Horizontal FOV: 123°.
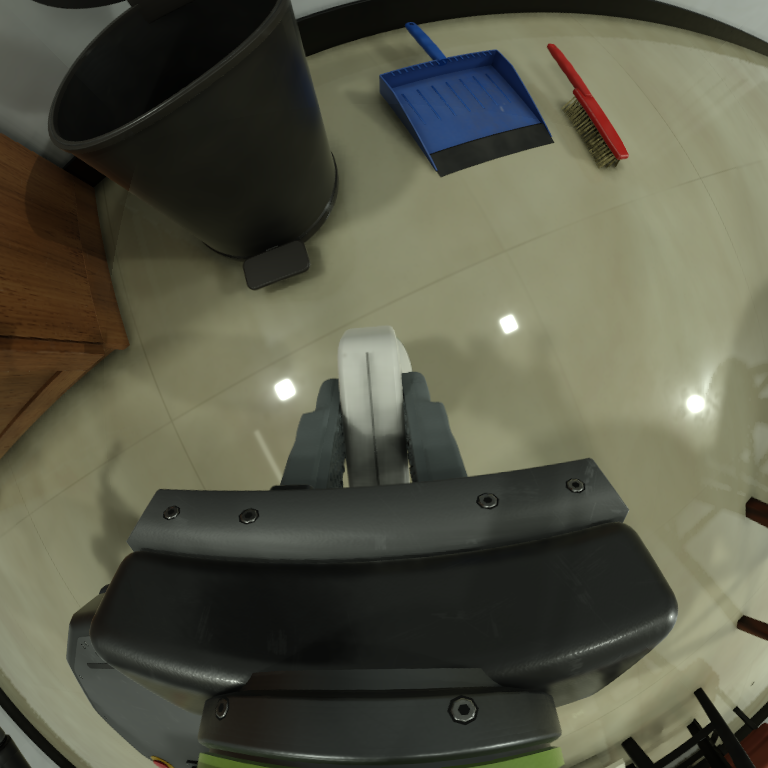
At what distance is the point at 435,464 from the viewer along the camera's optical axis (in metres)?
0.099

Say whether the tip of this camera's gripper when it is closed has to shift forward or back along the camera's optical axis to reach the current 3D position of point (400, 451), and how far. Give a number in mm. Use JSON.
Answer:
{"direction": "back", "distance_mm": 31}

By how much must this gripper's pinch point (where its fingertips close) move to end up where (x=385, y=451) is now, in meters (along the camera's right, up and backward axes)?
(0.005, -0.021, 0.031)

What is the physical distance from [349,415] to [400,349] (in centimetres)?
15.5

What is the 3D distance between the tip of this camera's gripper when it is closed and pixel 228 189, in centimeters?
27.3

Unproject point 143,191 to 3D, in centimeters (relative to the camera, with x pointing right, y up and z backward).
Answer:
(-22.8, 18.3, -25.0)

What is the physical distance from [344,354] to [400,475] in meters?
0.051

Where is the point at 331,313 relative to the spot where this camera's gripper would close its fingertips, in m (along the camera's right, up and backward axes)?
(-0.071, 0.106, -0.340)

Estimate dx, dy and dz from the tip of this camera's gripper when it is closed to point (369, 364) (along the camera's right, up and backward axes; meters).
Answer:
(-0.001, 0.012, 0.030)

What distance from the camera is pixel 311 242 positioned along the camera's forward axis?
1.638 feet

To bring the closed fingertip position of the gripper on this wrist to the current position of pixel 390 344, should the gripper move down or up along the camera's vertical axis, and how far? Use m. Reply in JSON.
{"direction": "up", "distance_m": 0.020}

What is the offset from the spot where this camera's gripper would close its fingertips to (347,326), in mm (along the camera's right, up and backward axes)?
(-48, 87, -340)

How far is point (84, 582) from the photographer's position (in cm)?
53.2

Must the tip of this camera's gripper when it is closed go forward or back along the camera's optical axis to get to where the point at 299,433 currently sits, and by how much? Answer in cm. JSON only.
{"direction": "back", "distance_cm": 4.3}

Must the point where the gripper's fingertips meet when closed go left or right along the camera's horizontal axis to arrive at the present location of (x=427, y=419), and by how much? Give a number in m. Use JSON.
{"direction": "right", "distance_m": 0.019}

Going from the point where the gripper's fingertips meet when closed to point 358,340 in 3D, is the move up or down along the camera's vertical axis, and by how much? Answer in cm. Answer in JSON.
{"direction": "up", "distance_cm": 2.2}

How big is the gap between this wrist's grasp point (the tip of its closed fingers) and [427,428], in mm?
52

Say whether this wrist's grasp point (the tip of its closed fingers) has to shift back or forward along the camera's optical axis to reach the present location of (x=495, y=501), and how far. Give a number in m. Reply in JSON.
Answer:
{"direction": "back", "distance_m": 0.096}

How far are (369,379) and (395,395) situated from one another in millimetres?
11

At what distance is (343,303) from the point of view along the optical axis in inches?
19.78
